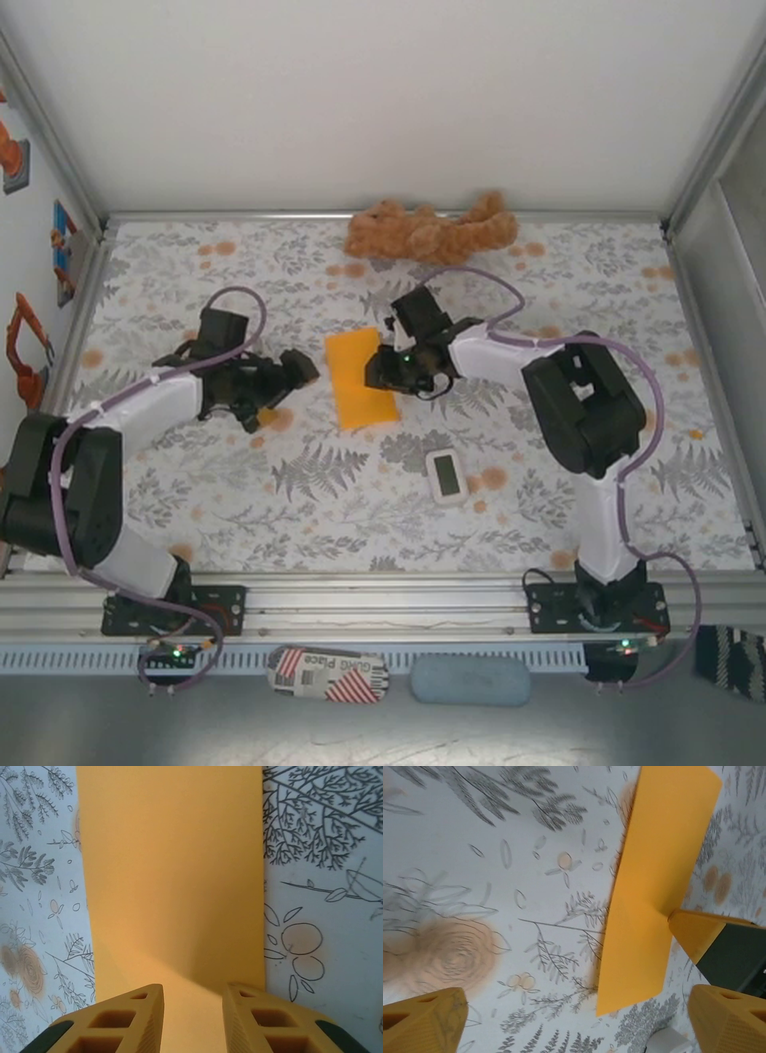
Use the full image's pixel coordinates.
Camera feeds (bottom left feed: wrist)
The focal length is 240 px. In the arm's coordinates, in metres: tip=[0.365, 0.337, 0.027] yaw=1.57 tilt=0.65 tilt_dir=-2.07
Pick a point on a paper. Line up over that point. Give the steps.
Paper: at (173, 873)
Going straight down, the gripper lands at: (205, 985)
Error right in the picture ≈ -0.015 m
Error up in the picture ≈ 0.048 m
Picture right, in the arm's axes = (cos(yaw), sin(yaw)) = (cos(1.57), sin(1.57)) = (0.001, 1.000)
Picture up, in the arm's axes = (-sin(yaw), cos(yaw)) = (-1.000, 0.001)
Move = error right · picture right + error up · picture up = -0.015 · (0.001, 1.000) + 0.048 · (-1.000, 0.001) = (-0.048, -0.015) m
Goal = tip + move = (0.365, 0.337) + (-0.048, -0.015) = (0.317, 0.322) m
Length of the move = √((-0.048)² + (-0.015)²) = 0.050 m
Lined up before moving (within 0.02 m)? 0.050 ≥ 0.02, so no
